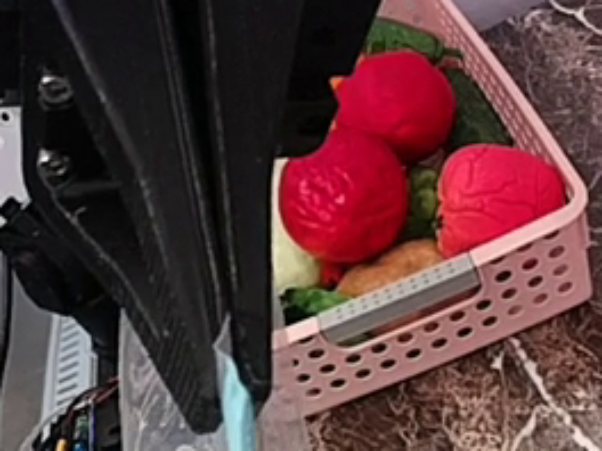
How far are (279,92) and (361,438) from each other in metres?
0.33

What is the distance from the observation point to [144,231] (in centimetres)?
11.2

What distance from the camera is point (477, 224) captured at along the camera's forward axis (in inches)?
14.42

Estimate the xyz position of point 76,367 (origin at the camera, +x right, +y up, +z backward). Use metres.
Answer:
(-0.163, -0.106, -0.551)

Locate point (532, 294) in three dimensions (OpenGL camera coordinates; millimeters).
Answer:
(121, -37, -397)

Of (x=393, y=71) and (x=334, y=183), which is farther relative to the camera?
(x=393, y=71)

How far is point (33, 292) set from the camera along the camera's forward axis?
472mm

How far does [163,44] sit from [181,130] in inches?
0.56

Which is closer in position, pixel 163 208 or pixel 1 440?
pixel 163 208

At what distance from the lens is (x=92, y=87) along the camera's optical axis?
11.2 centimetres

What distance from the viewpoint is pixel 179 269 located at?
10.8cm

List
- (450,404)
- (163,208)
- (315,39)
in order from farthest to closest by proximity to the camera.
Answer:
(450,404) → (315,39) → (163,208)

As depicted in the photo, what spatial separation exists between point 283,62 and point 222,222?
29 mm

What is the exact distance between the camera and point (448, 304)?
1.275 ft

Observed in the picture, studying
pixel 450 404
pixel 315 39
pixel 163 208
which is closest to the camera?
pixel 163 208

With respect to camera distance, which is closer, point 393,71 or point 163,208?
point 163,208

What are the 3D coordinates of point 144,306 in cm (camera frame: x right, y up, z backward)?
(-2.5, -1.3, -12.6)

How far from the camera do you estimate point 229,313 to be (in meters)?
0.11

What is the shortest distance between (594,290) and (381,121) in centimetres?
15.8

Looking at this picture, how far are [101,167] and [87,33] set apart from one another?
0.04 metres

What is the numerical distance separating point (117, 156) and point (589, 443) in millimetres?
318

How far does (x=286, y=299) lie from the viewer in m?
0.45

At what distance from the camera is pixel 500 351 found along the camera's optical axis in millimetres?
416
